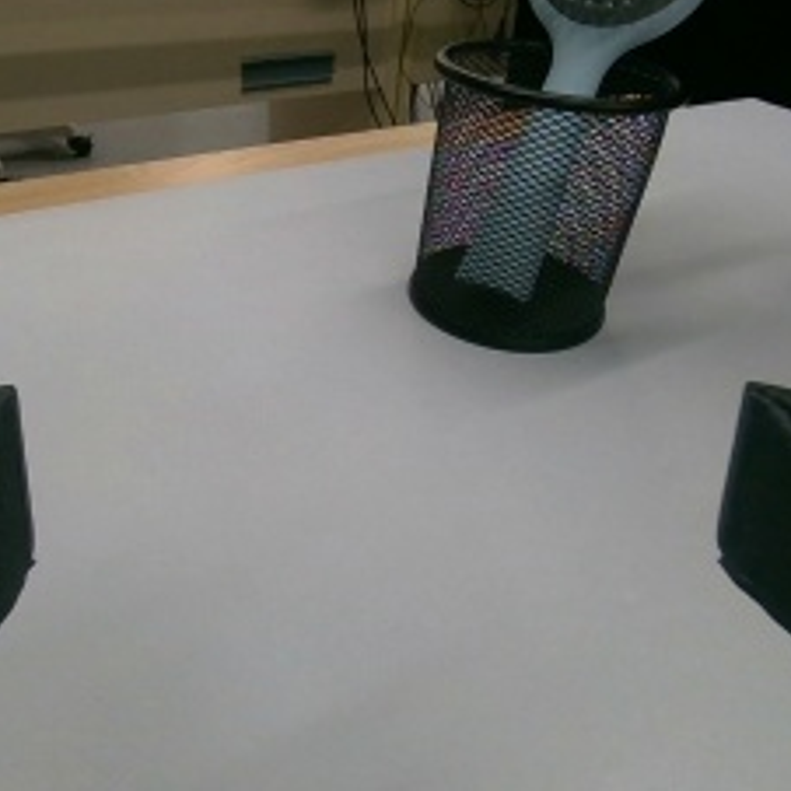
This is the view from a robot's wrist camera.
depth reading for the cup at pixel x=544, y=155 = 25.9 cm
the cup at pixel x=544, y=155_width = 7.8 cm
